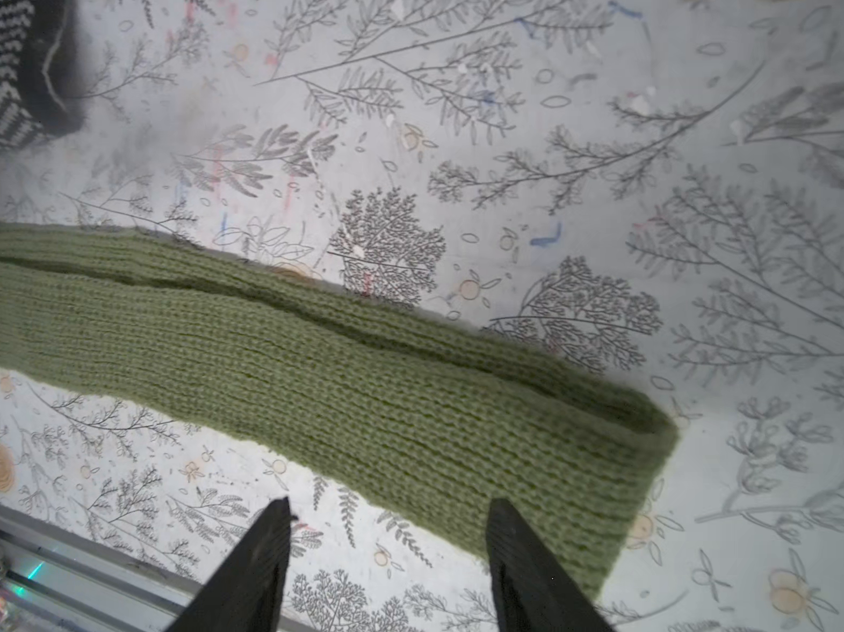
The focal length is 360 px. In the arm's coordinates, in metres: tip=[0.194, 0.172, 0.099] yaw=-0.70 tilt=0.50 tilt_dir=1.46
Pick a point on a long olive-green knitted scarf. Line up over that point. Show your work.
Long olive-green knitted scarf: at (441, 417)
Where the gripper would land: (437, 422)
Gap right in the image ≈ 0.002 m
Gap up in the image ≈ 0.002 m
Image right, in the arm's axes = (cos(yaw), sin(yaw)) = (cos(-0.70), sin(-0.70)) = (0.765, -0.644)
Image up, in the arm's axes = (-sin(yaw), cos(yaw)) = (0.644, 0.765)
Move = gap right · image right + gap up · image up = 0.002 · (0.765, -0.644) + 0.002 · (0.644, 0.765) = (0.003, 0.000) m
New position = tip + move = (0.194, 0.172) + (0.003, 0.000) = (0.197, 0.172) m
Distance to move = √(0.003² + 0.000²) = 0.003 m
Lined up before the move (within 0.02 m)? 0.003 < 0.02, so yes
